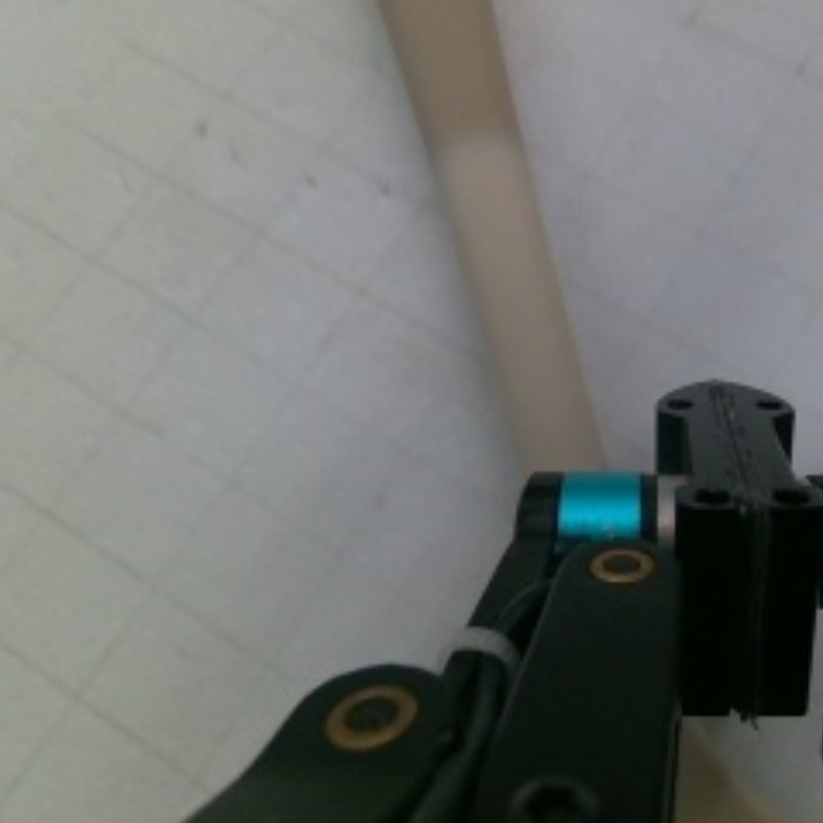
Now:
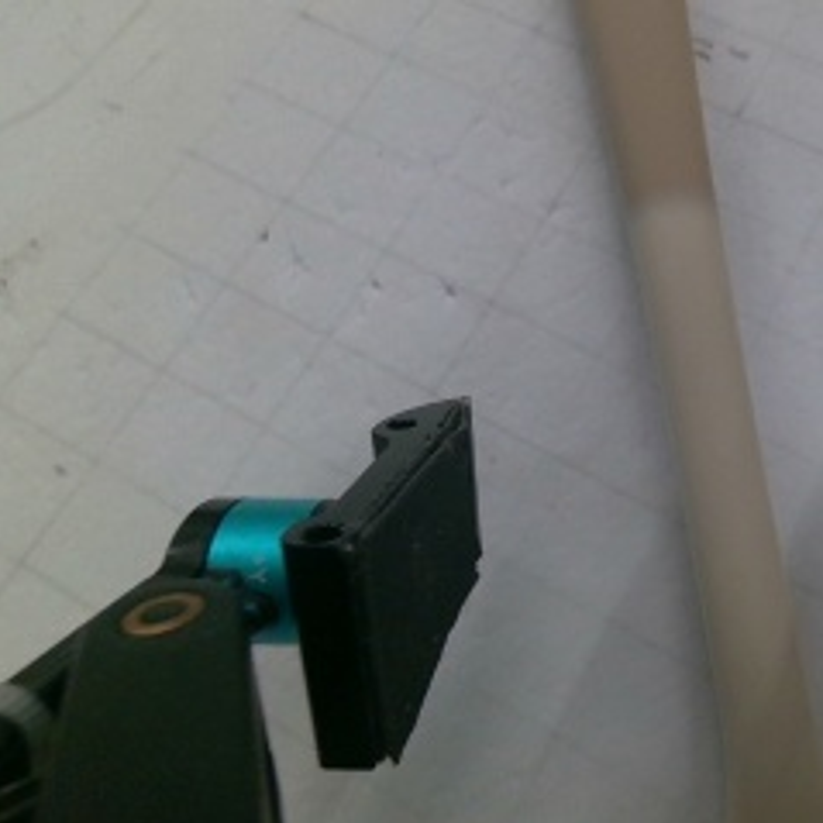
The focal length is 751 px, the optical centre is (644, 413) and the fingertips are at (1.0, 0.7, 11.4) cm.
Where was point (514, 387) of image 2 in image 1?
[442, 288]
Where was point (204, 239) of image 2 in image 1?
[142, 132]
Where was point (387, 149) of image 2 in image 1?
[330, 48]
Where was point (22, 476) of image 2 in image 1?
out of view
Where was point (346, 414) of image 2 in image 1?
[273, 310]
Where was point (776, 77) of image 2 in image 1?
out of view
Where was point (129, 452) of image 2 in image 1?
[56, 340]
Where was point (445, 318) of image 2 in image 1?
[378, 218]
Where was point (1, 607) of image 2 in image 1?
out of view
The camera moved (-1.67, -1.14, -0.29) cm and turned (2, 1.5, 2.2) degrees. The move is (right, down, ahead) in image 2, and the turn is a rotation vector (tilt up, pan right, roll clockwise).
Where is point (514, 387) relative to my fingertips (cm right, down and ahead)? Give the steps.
Match in image 1: (442, 288)
Lens distortion: small
With the camera's turn undone = (442, 288) rotated by (-2, -1.5, -2.2) degrees = (418, 322)
Disparity in x = 418 - 514 = -96 px
Pixels from centre = 418 - 644 = -226 px
Depth = (focal length * move right - pixels from centre * move ahead) / disparity = (751 * (-1.67) - (-226) * (-0.29)) / (-96) = (-1254.17 - 65.54) / (-96) = -1319.71 / (-96) = 13.7 cm
Right of the camera = (x - centre x) * depth / focal length = (514 - 644) * 13.7 / 751 = -2.4 cm
Down from the camera = (y - centre y) * depth / focal length = (387 - 413) * 13.7 / 751 = -0.5 cm
From the fingertips = (right, down, depth) - fingertips = (-2.4, -0.5, 13.7) - (1.0, 0.7, 11.4) = (-3.4, -1.2, 2.3) cm
If I closed now, would that point be between the fingertips? no
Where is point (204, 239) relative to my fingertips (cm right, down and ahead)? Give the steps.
Match in image 1: (142, 132)
Lens distortion: small
With the camera's turn undone = (142, 132) rotated by (-2, -1.5, -2.2) degrees = (109, 177)
Disparity in x = 109 - 204 = -95 px
Pixels from centre = 109 - 644 = -535 px
Depth = (focal length * move right - pixels from centre * move ahead) / disparity = (751 * (-1.67) - (-535) * (-0.29)) / (-95) = (-1254.17 - 155.15) / (-95) = -1409.32 / (-95) = 14.8 cm
Right of the camera = (x - centre x) * depth / focal length = (204 - 644) * 14.8 / 751 = -8.7 cm
Down from the camera = (y - centre y) * depth / focal length = (239 - 413) * 14.8 / 751 = -3.4 cm
From the fingertips = (right, down, depth) - fingertips = (-8.7, -3.4, 14.8) - (1.0, 0.7, 11.4) = (-9.7, -4.1, 3.4) cm
If I closed now, would that point be between the fingertips? no
